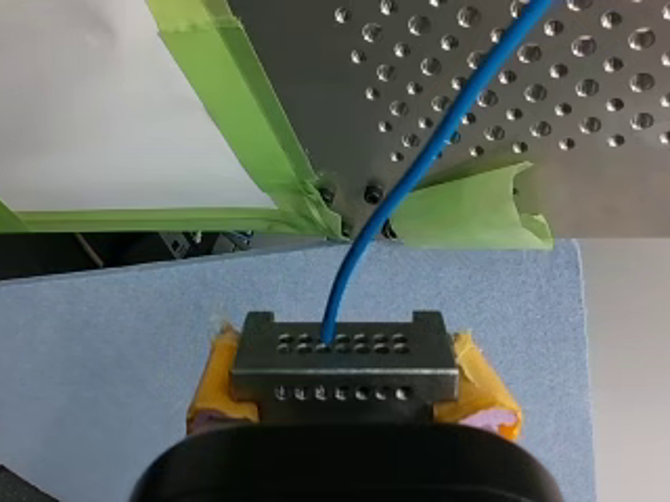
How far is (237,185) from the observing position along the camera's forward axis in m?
0.384

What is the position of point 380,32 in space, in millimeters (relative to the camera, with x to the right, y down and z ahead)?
(19, -91, 265)

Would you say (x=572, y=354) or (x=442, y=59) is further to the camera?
(x=572, y=354)

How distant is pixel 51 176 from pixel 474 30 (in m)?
0.316

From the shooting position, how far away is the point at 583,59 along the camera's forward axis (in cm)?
25.0

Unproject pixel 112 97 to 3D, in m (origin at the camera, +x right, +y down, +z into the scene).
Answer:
(-0.121, -0.084, 0.346)

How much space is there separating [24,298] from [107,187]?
0.125 m

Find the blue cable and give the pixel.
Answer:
(396, 201)

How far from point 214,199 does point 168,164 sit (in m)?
0.037

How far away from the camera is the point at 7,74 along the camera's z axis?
365mm

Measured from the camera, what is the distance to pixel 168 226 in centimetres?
45.2

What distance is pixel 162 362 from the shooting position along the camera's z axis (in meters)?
0.511

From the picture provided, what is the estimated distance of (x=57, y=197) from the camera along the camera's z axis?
1.516 ft

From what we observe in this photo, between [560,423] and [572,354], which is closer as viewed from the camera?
[572,354]

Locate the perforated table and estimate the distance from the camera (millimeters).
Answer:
[618,103], 265 millimeters

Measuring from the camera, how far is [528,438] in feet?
1.660

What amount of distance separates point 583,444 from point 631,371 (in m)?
0.151

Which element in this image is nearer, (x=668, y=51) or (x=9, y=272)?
(x=668, y=51)

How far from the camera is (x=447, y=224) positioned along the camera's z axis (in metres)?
0.337
